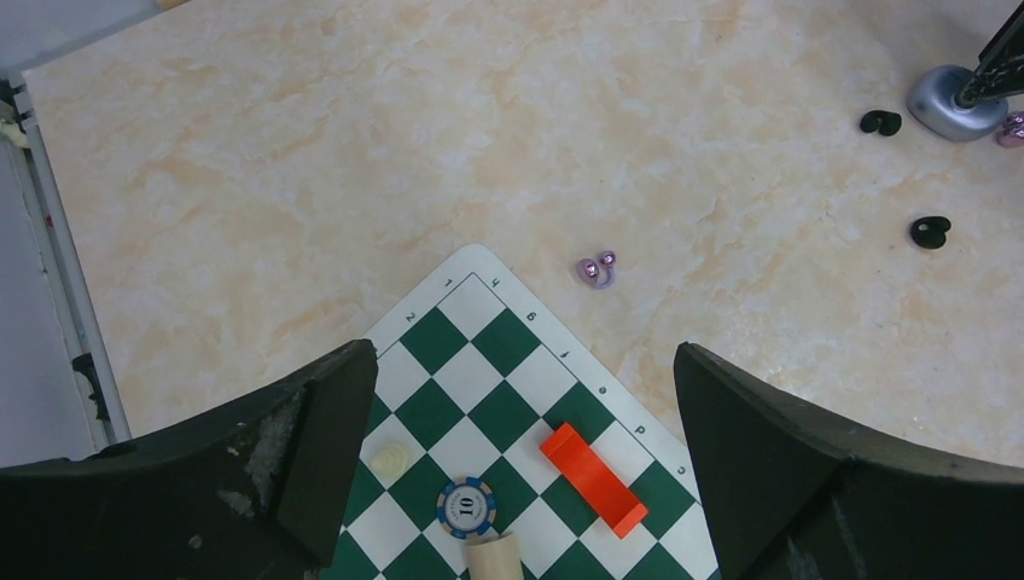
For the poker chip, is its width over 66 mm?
No.
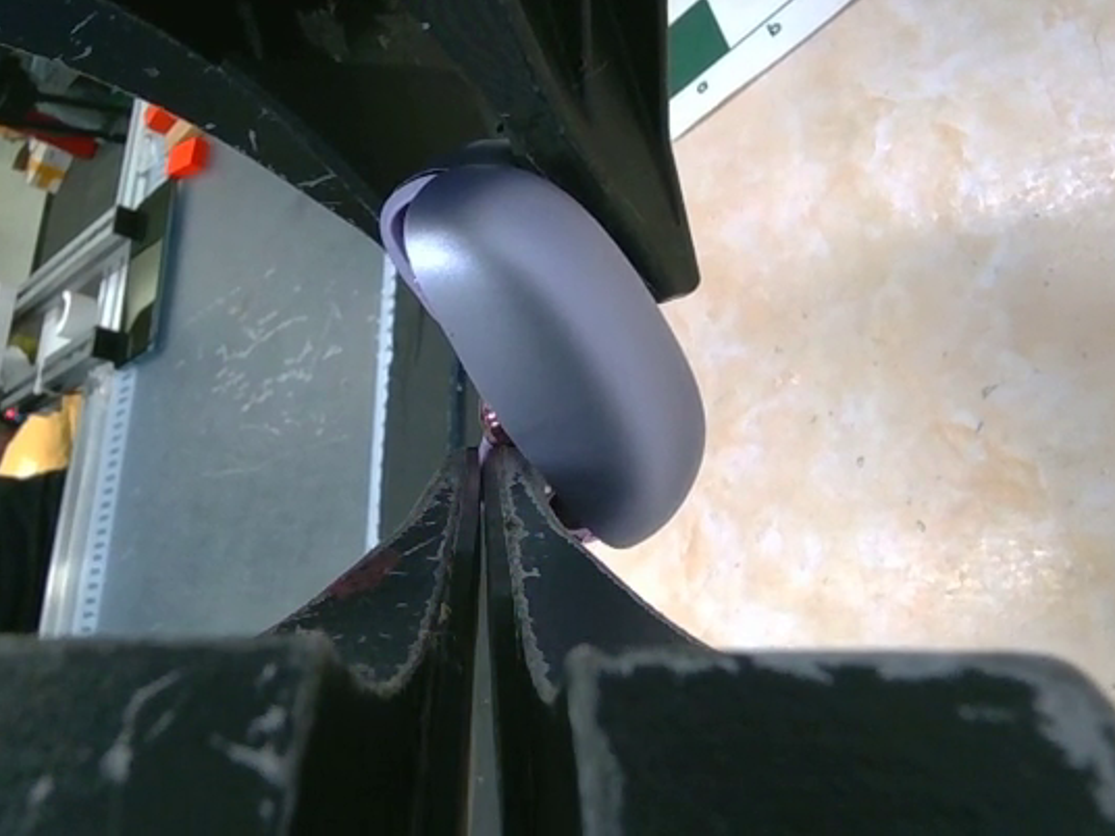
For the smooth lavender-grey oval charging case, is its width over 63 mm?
No.
